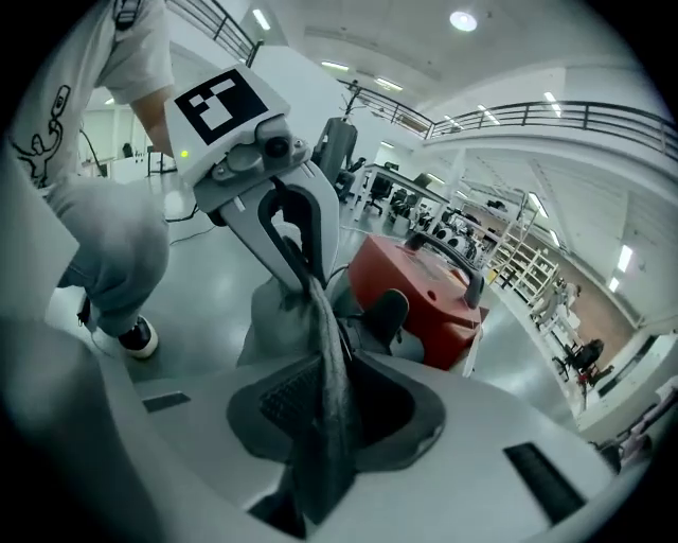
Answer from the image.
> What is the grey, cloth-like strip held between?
The jaws of a gripper
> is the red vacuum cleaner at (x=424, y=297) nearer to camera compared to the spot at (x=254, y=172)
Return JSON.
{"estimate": false}
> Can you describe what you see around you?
I'm in a large, bright indoor space with a shiny floor, white walls and a railed upper level, with desks, chairs and shelving in the background. Close to me, a pale gripper with a black-and-white square marker on it is pinching a strip of grey, cloth-like material, and a boxy red object with a dark handle is just beyond. Someone in light-coloured clothes and dark shoes is on the left.
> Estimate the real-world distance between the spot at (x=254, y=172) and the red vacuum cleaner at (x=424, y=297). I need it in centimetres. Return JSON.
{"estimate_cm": 17.6}
